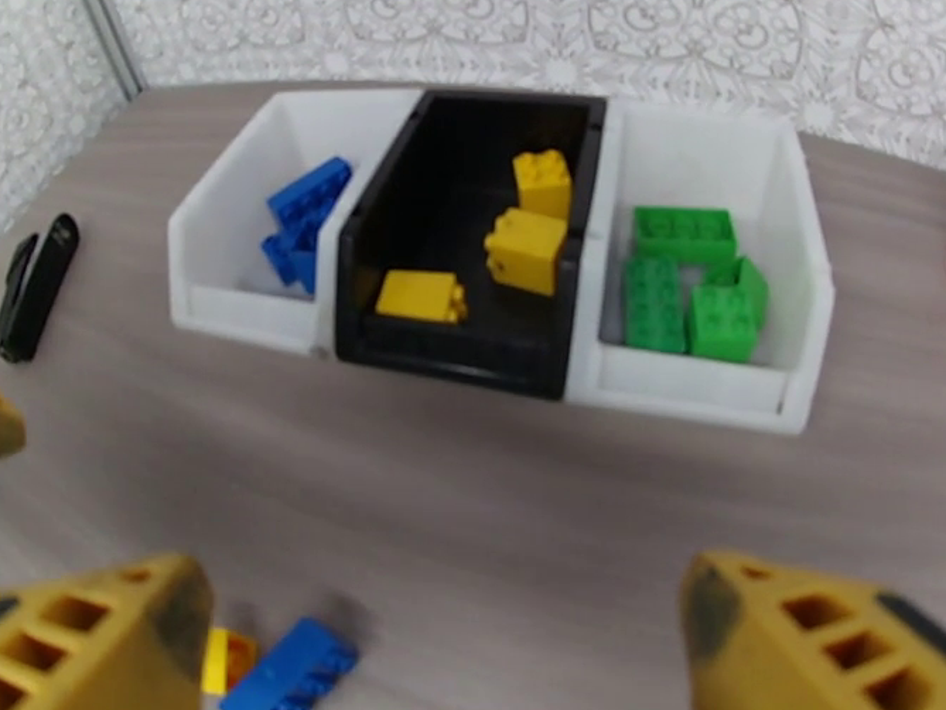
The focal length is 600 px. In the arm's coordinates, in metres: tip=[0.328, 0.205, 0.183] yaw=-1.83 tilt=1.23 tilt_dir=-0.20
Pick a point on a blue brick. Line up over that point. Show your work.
Blue brick: pixel (297, 673)
Going straight down, the gripper lands at: (527, 678)
Error right in the picture ≈ -0.092 m
Error up in the picture ≈ -0.003 m
Picture right, in the arm's axes = (cos(yaw), sin(yaw)) = (cos(-1.83), sin(-1.83)) = (-0.256, -0.967)
Picture up, in the arm's axes = (-sin(yaw), cos(yaw)) = (0.967, -0.256)
Move = error right × picture right + error up × picture up = -0.092 × (-0.256, -0.967) + (-0.003) × (0.967, -0.256) = (0.021, 0.090) m
New position = tip + move = (0.328, 0.205) + (0.021, 0.090) = (0.349, 0.295) m
Length of the move = √(0.021² + 0.090²) = 0.092 m
Lined up before the move (within 0.02 m)? 0.092 ≥ 0.02, so no
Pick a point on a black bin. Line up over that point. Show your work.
Black bin: pixel (427, 210)
Going straight down, the gripper lands at: (527, 678)
Error right in the picture ≈ -0.042 m
Error up in the picture ≈ 0.274 m
Picture right, in the arm's axes = (cos(yaw), sin(yaw)) = (cos(-1.83), sin(-1.83)) = (-0.256, -0.967)
Picture up, in the arm's axes = (-sin(yaw), cos(yaw)) = (0.967, -0.256)
Move = error right × picture right + error up × picture up = -0.042 × (-0.256, -0.967) + 0.274 × (0.967, -0.256) = (0.276, -0.030) m
New position = tip + move = (0.328, 0.205) + (0.276, -0.030) = (0.604, 0.175) m
Length of the move = √(0.276² + (-0.030)²) = 0.278 m
Lined up before the move (within 0.02 m)? 0.278 ≥ 0.02, so no
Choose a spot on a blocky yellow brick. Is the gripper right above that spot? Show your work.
Blocky yellow brick: pixel (540, 171)
Going straight down, the gripper lands at: (527, 678)
Error right in the picture ≈ 0.032 m
Error up in the picture ≈ 0.276 m
Picture right, in the arm's axes = (cos(yaw), sin(yaw)) = (cos(-1.83), sin(-1.83)) = (-0.256, -0.967)
Picture up, in the arm's axes = (-sin(yaw), cos(yaw)) = (0.967, -0.256)
Move = error right × picture right + error up × picture up = 0.032 × (-0.256, -0.967) + 0.276 × (0.967, -0.256) = (0.259, -0.102) m
New position = tip + move = (0.328, 0.205) + (0.259, -0.102) = (0.587, 0.103) m
Length of the move = √(0.259² + (-0.102)²) = 0.278 m
Lined up (within 0.02 m)? 0.278 ≥ 0.02, so no
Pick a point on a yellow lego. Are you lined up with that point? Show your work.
Yellow lego: pixel (525, 239)
Going straight down, the gripper lands at: (527, 678)
Error right in the picture ≈ 0.017 m
Error up in the picture ≈ 0.225 m
Picture right, in the arm's axes = (cos(yaw), sin(yaw)) = (cos(-1.83), sin(-1.83)) = (-0.256, -0.967)
Picture up, in the arm's axes = (-sin(yaw), cos(yaw)) = (0.967, -0.256)
Move = error right × picture right + error up × picture up = 0.017 × (-0.256, -0.967) + 0.225 × (0.967, -0.256) = (0.213, -0.074) m
New position = tip + move = (0.328, 0.205) + (0.213, -0.074) = (0.541, 0.131) m
Length of the move = √(0.213² + (-0.074)²) = 0.225 m
Lined up (within 0.02 m)? 0.225 ≥ 0.02, so no
